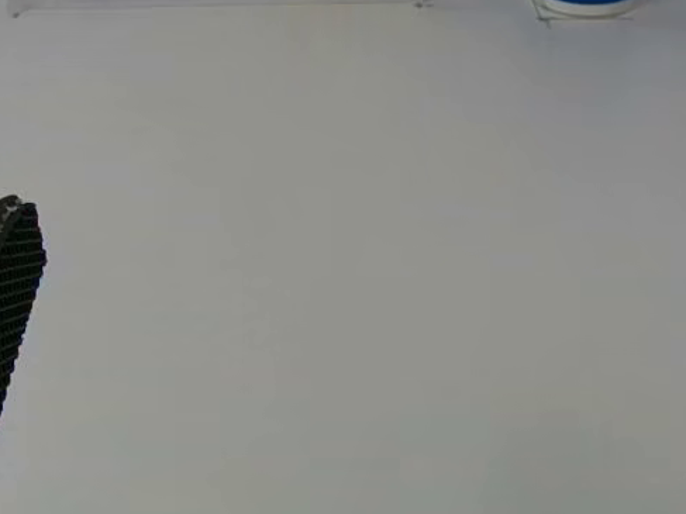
What is the distance between the camera and the point at <259, 6>? No need to be exact.

52 cm

What is the distance between the camera and the point at <202, 117>? No need to be exact.

42 cm

What is the distance between the camera and the point at <526, 58>? No need to be exact.

47 cm

What is the distance between the camera and the point at <457, 209>? No need to be exact.

37 cm

What is the distance between the camera and the point at <76, 262>? No need to be exact.

34 cm

What is the distance between the camera and the point at <148, 435>? No need to be exact.

28 cm

